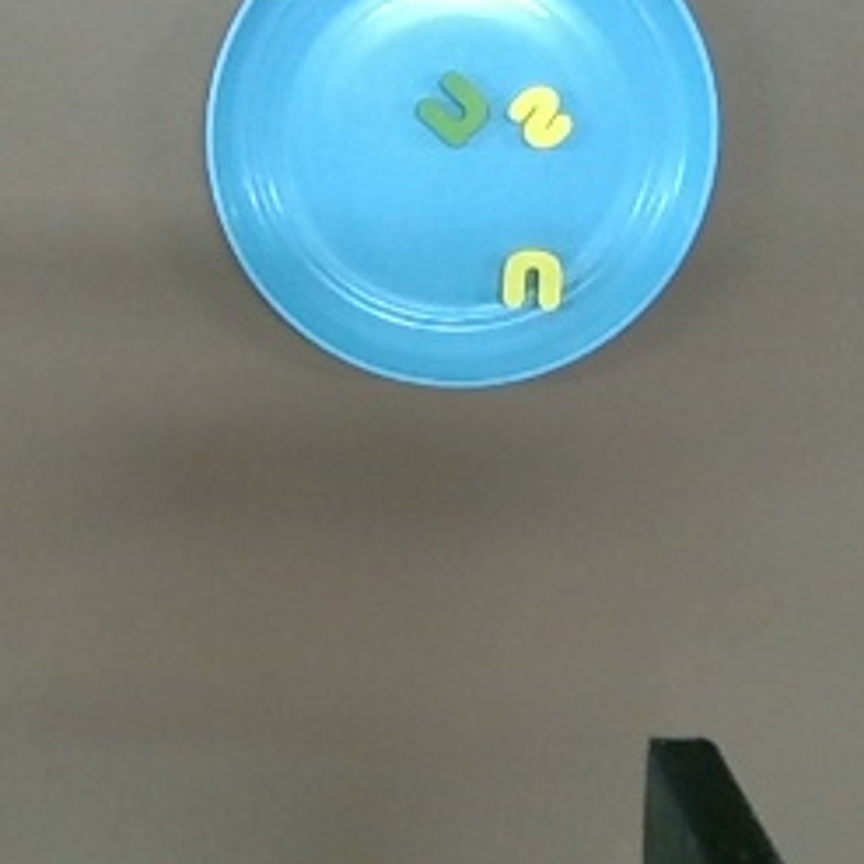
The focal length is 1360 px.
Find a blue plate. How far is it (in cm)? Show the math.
Location: (459, 99)
Opposite edges: (208, 134), (715, 134)
Apparent span = 715 - 208 = 507 px
Physical span ≈ 19.6 cm
Distance from the camera = focal length · physical span / apparent span = 1360 · 19.6 / 507 = 52.6 cm
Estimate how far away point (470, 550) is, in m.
0.586
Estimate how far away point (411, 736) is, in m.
0.606
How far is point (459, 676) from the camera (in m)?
0.599
